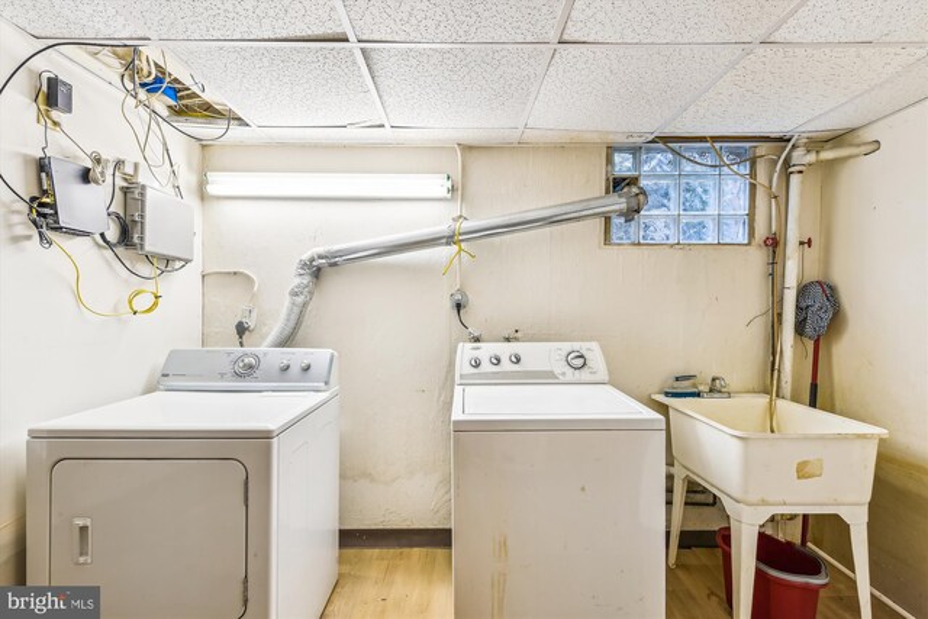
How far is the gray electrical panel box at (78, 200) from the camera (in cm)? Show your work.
Edges: (71, 160), (71, 233)
True size ≈ 23.5 cm
Apparent size = 233 - 160 = 73 px
Focal length ≈ 440 px
Depth = focal length · true size / apparent size = 440 · 23.5 / 73 = 141.6 cm
